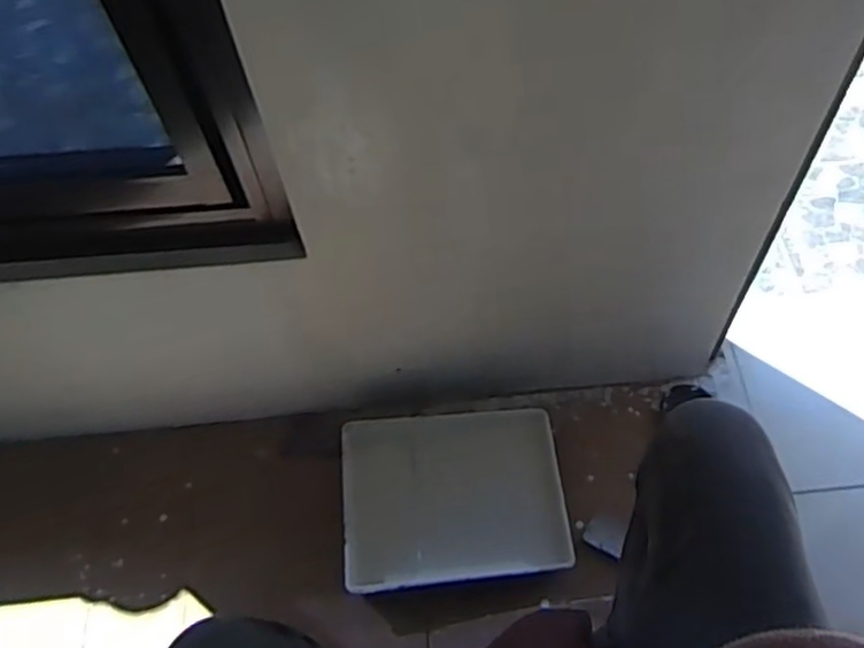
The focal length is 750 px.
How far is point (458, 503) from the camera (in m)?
1.250
